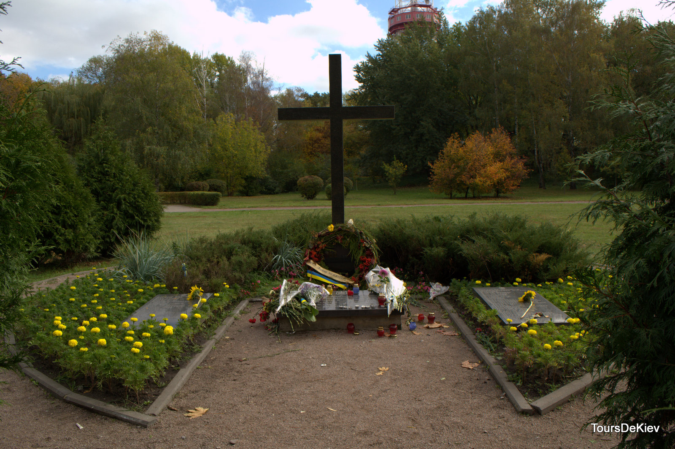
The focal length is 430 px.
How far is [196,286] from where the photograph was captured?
5.38m

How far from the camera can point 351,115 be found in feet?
20.8

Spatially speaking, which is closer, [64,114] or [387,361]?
[387,361]

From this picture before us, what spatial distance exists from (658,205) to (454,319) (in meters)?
2.90

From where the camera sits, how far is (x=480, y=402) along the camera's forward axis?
303cm

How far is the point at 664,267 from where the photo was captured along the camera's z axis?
5.91 feet

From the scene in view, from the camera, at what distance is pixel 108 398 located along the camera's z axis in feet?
10.0

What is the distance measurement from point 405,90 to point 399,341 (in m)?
31.8

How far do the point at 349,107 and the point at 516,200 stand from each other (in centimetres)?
1717

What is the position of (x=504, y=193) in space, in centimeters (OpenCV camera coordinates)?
(989, -185, 2520)

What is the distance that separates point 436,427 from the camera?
108 inches

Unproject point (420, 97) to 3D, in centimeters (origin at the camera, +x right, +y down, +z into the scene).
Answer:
(658, -1000, 3369)

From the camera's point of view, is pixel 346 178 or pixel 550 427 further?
pixel 346 178

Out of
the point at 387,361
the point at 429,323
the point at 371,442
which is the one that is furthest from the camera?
the point at 429,323

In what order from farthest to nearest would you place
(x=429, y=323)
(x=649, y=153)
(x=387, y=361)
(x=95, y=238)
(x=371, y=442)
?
(x=95, y=238) > (x=429, y=323) > (x=387, y=361) > (x=371, y=442) > (x=649, y=153)

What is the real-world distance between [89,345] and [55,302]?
1627 mm

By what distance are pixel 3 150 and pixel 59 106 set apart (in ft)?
91.0

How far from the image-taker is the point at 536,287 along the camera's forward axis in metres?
5.28

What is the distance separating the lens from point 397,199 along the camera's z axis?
24.0 meters

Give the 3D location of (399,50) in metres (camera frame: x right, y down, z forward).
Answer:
(4.88, -13.67, 33.44)

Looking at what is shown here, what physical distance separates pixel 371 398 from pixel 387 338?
1227 millimetres

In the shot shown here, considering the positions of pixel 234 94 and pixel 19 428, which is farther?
pixel 234 94

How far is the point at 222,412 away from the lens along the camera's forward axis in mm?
2969
